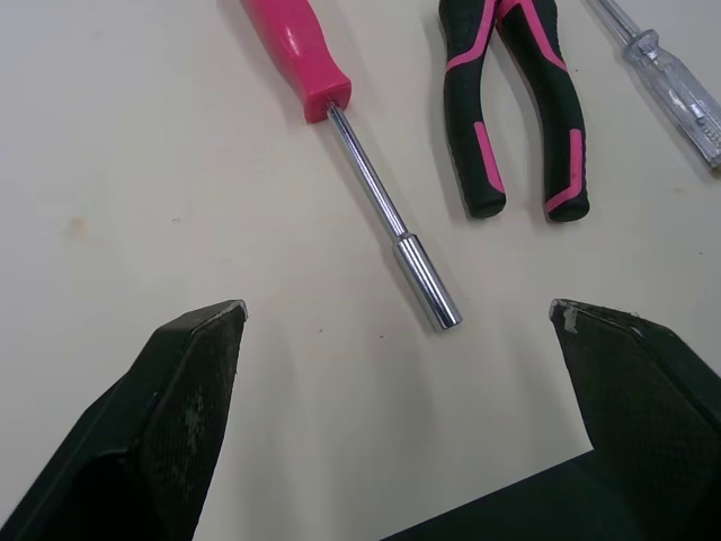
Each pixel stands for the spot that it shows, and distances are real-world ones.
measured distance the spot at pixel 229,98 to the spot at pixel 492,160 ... 3.9 inches
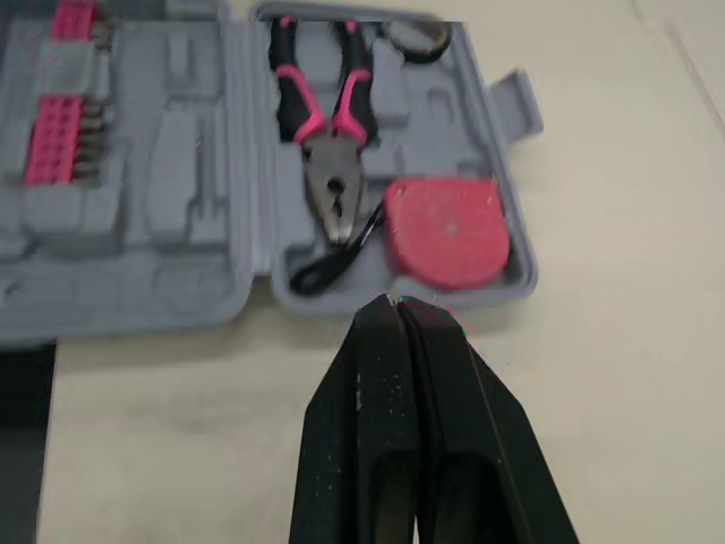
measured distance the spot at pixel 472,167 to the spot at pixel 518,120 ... 1.2 inches
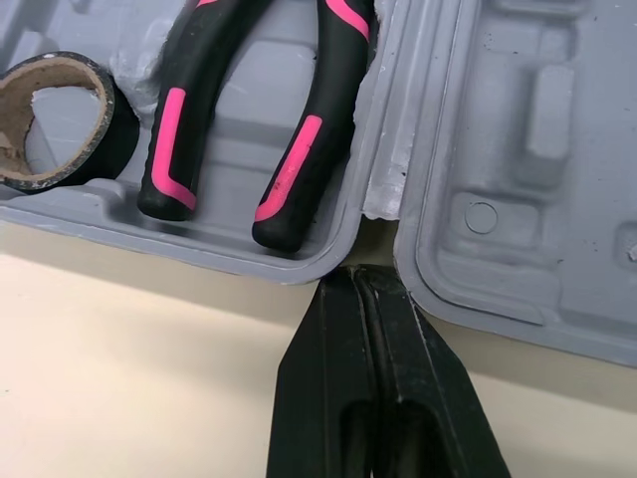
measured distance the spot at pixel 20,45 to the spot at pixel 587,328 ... 6.7 inches
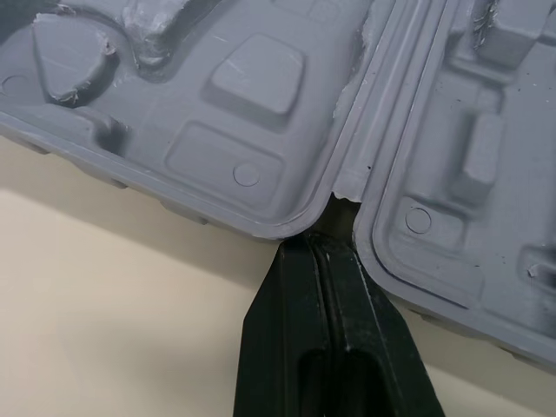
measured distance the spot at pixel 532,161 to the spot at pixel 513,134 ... 0.4 inches
